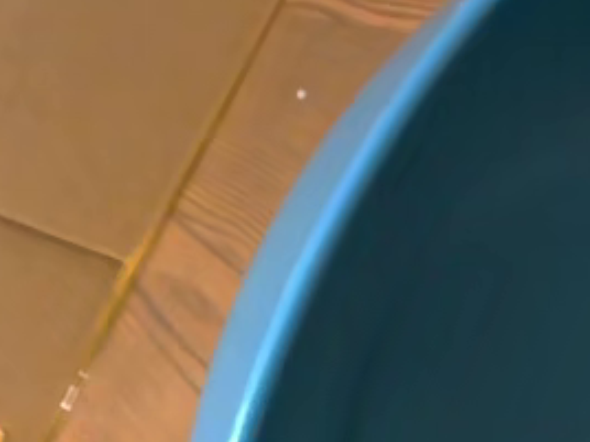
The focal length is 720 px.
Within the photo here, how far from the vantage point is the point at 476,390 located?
13.8 centimetres

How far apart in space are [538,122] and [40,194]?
1.538ft

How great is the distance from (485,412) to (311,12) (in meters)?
0.463

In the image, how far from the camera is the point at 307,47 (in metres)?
0.548

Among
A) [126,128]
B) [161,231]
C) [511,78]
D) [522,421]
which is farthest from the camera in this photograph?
[161,231]

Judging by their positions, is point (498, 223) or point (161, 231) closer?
point (498, 223)

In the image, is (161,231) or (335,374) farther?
(161,231)

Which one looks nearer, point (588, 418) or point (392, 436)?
point (392, 436)

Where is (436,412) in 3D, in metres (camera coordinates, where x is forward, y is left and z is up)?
(0.134, -0.025, -0.035)

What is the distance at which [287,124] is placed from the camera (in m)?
0.530

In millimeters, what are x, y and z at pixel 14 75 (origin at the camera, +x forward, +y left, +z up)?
(488, 199, 104)

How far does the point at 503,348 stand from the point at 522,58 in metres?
0.053

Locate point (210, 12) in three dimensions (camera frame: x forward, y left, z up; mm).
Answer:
(560, 67, 162)

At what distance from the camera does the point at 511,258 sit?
13.3 cm

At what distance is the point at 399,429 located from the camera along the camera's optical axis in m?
0.130

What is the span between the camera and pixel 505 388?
14.0 cm

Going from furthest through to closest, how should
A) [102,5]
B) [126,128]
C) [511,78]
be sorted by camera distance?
[126,128]
[102,5]
[511,78]

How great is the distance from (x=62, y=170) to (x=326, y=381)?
46.0cm

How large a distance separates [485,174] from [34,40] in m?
0.440

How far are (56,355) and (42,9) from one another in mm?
283

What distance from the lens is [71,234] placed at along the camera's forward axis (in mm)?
557

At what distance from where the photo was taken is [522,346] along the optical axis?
0.460 feet

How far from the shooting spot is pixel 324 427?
0.391ft
